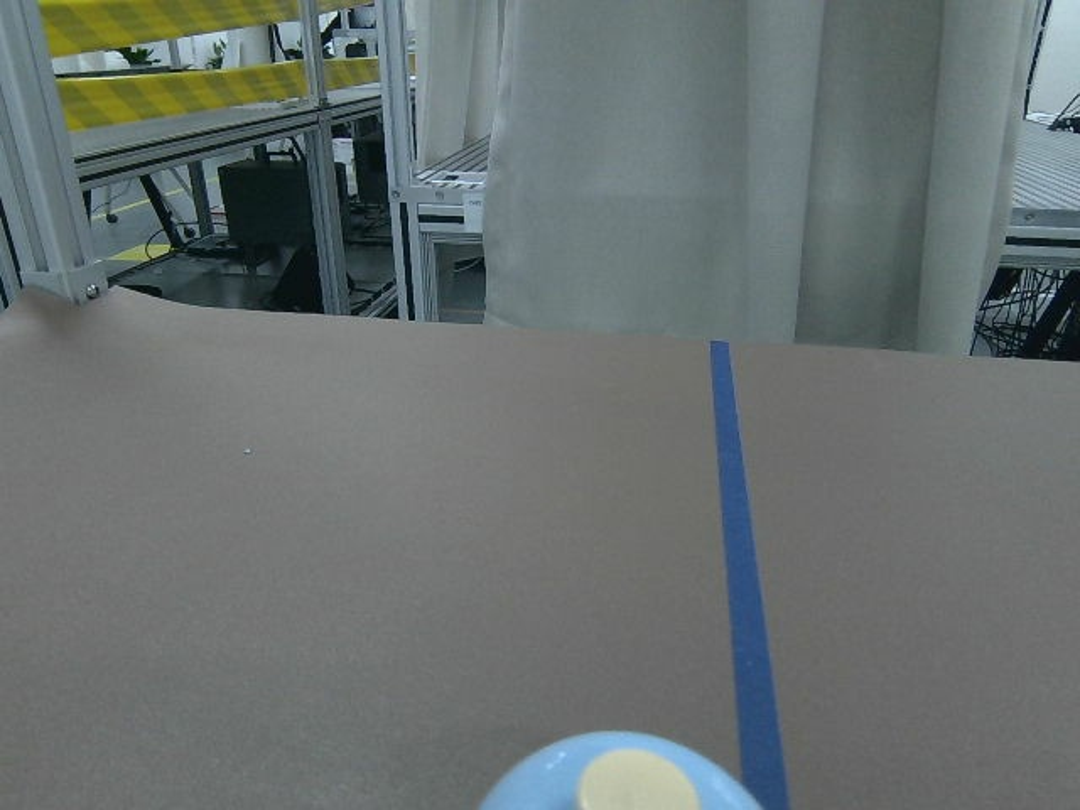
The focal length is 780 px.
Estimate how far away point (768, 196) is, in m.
0.870
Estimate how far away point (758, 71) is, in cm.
82.6
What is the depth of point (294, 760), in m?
0.190
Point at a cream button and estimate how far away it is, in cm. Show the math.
Pixel: (620, 780)
Opposite edges: (579, 779), (689, 779)
Apparent size = 689 − 579 = 110 px
Actual size ≈ 1.8 cm
Depth = focal length × actual size ÷ apparent size = 780 × 1.8 ÷ 110 = 12.8 cm
